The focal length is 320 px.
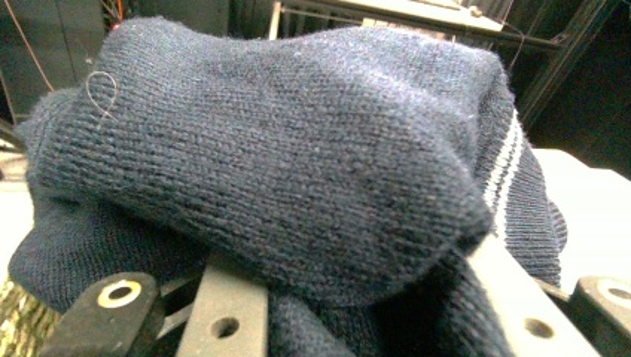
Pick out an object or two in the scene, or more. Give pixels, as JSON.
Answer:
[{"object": "knit cloth", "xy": [298, 149]}]

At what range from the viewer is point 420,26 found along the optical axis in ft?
3.907

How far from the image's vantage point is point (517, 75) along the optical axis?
1353 mm

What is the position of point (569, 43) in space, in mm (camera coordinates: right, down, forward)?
(991, -528, 1253)

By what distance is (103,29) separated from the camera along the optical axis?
1200 mm

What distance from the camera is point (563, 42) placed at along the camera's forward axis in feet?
4.171

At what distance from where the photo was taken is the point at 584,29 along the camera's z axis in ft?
3.950

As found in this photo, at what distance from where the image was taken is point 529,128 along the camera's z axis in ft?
4.731

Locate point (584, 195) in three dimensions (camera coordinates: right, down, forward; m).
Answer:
(0.457, 0.028, 0.545)

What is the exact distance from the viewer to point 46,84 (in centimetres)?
113.7

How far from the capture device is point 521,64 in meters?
1.326
